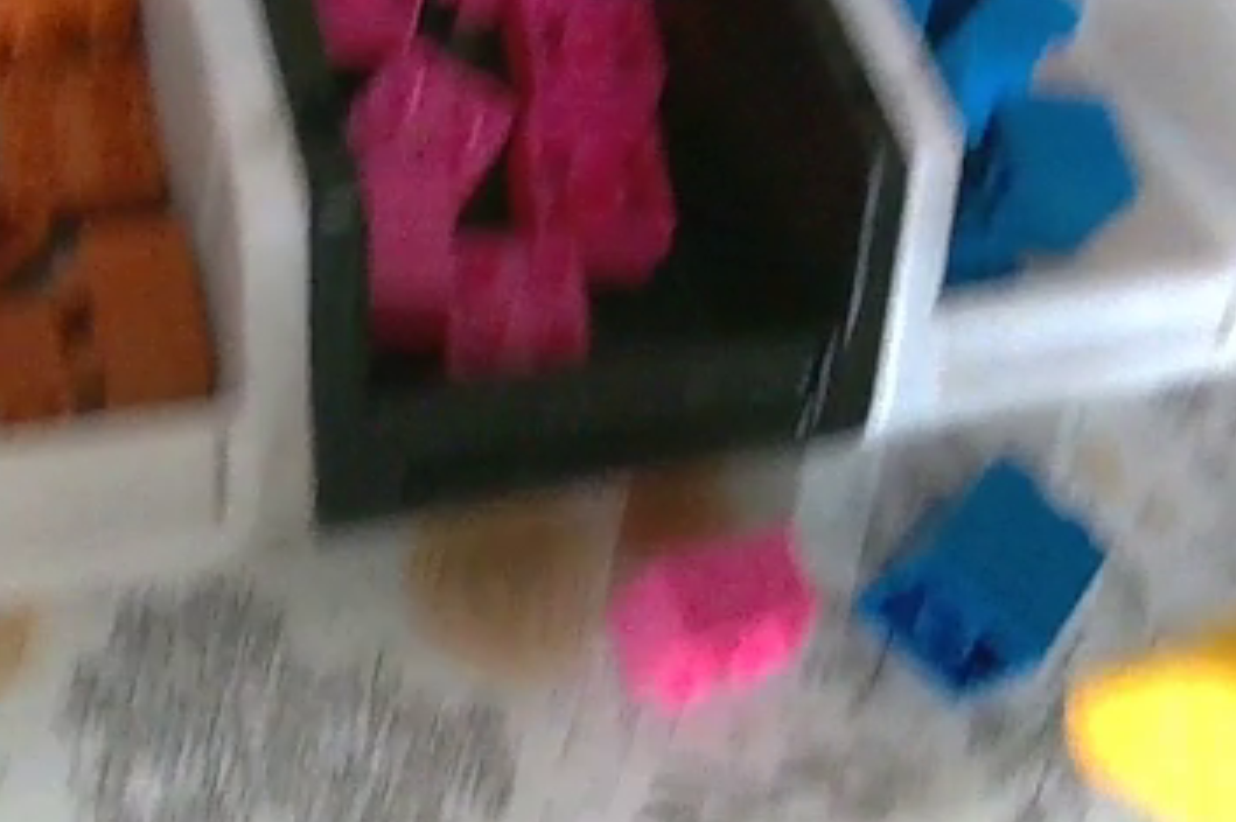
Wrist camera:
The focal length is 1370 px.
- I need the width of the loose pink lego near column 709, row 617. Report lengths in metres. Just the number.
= 0.042
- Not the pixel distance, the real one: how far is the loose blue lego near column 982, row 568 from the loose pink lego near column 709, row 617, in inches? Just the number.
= 2.5
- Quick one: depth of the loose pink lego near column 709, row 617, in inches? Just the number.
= 10.2
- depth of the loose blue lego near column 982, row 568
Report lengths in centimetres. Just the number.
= 28.4
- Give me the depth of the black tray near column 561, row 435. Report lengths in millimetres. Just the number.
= 262
